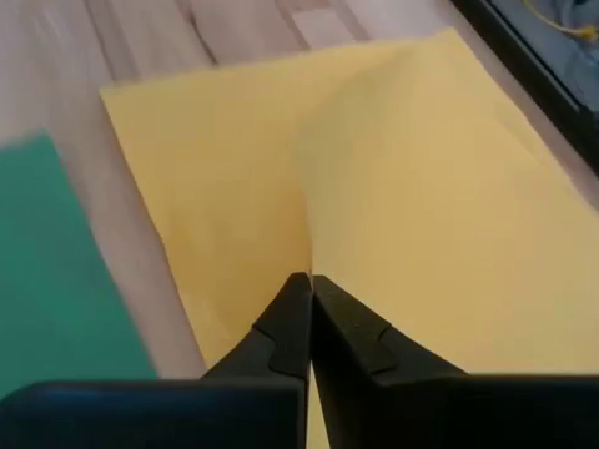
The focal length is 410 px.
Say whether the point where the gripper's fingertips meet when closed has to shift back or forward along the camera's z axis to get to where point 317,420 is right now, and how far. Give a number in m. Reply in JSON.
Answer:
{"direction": "forward", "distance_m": 0.080}

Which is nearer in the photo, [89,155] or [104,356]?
[104,356]

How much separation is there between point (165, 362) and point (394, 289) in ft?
0.431

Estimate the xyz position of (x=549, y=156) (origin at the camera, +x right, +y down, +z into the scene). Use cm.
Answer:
(20.1, -5.5, 33.8)

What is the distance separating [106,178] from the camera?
0.214 metres

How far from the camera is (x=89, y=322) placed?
0.180m

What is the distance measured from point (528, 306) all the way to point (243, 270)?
0.596 ft

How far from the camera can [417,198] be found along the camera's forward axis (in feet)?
0.901

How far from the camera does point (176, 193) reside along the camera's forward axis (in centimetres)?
22.3

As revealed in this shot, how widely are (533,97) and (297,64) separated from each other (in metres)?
0.220

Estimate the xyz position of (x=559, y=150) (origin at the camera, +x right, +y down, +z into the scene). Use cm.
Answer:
(21.4, -6.1, 34.7)

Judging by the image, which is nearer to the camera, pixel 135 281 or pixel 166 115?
pixel 135 281

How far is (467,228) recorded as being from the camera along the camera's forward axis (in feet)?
0.907

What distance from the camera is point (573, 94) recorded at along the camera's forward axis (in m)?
0.364

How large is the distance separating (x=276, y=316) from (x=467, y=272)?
0.211 m

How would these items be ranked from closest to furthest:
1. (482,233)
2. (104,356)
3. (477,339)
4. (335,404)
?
(335,404) → (104,356) → (477,339) → (482,233)

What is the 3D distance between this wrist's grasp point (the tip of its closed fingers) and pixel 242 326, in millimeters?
102

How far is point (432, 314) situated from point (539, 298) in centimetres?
8.3

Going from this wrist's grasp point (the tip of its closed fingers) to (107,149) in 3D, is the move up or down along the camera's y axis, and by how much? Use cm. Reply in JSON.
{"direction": "up", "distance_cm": 6.2}

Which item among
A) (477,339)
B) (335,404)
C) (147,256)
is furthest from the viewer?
(477,339)

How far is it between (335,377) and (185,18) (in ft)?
0.950

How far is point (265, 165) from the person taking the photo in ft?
0.820

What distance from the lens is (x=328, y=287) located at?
3.83 inches

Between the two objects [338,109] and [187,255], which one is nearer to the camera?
[187,255]

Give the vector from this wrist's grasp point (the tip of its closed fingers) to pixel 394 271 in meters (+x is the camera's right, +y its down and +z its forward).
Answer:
(0.052, 0.009, 0.134)

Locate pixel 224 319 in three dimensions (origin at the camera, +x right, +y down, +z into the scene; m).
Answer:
(-0.038, 0.047, 0.200)

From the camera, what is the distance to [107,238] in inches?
7.88
